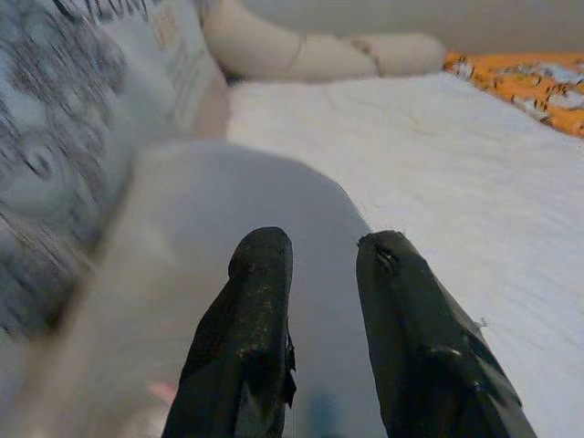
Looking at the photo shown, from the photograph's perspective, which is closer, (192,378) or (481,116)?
(192,378)

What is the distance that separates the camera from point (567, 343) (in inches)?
13.88

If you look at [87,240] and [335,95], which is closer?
[87,240]

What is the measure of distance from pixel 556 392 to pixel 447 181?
0.358m

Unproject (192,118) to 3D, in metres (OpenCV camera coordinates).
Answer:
(-0.167, -0.165, 0.606)

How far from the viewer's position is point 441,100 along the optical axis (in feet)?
3.008

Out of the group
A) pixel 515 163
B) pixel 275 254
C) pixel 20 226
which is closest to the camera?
pixel 275 254

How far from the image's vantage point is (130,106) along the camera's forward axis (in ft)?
1.207

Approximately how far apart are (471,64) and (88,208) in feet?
3.961

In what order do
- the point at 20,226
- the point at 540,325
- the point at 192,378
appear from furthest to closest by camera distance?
the point at 540,325
the point at 20,226
the point at 192,378

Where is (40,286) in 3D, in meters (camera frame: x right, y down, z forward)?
(-0.128, 0.034, 0.188)

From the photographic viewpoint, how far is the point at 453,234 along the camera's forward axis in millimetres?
487

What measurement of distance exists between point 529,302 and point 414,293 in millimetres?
401

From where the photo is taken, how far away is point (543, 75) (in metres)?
1.064

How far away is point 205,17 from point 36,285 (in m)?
0.891

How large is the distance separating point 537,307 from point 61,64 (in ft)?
1.571

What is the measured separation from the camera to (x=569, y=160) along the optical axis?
0.670 meters

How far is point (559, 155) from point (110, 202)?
74.7cm

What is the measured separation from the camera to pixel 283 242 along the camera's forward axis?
0.303ft

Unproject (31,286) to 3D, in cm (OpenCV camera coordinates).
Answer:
(-12.9, 3.2, 18.3)

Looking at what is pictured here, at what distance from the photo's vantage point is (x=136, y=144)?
364 millimetres

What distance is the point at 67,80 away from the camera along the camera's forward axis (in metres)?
0.267

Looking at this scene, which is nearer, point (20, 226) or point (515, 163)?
point (20, 226)
